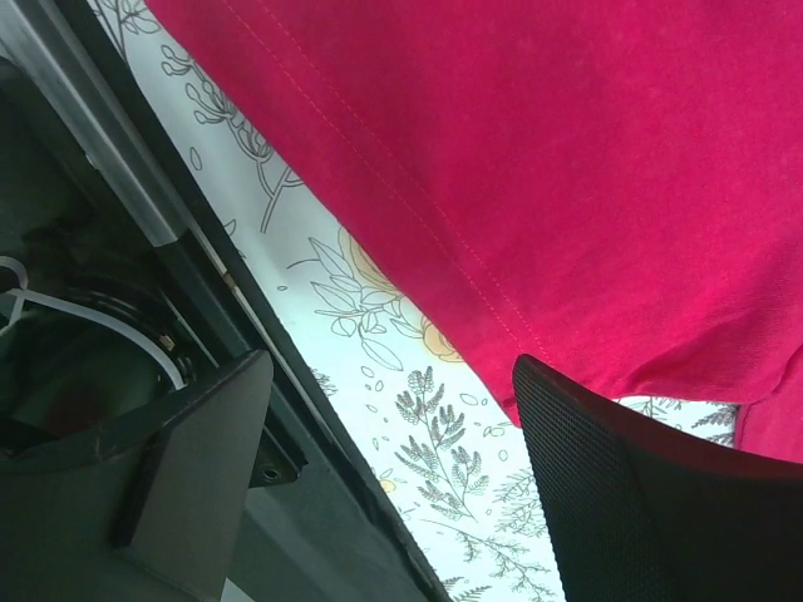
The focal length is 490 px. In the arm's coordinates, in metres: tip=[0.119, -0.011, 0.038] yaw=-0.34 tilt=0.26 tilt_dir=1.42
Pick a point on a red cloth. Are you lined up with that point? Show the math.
Red cloth: pixel (570, 174)
Where the gripper would land: (392, 308)
Gap right in the image ≈ 0.050 m
Gap up in the image ≈ 0.052 m
Image right, in the arm's axes = (cos(yaw), sin(yaw)) = (cos(-0.34), sin(-0.34)) = (0.943, -0.333)
Image up, in the arm's axes = (-sin(yaw), cos(yaw)) = (0.333, 0.943)
Move = gap right · image right + gap up · image up = 0.050 · (0.943, -0.333) + 0.052 · (0.333, 0.943) = (0.064, 0.032) m
New position = tip + move = (0.119, -0.011) + (0.064, 0.032) = (0.183, 0.021) m
Length of the move = √(0.064² + 0.032²) = 0.072 m
Lined up (within 0.02 m)? 0.072 ≥ 0.02, so no
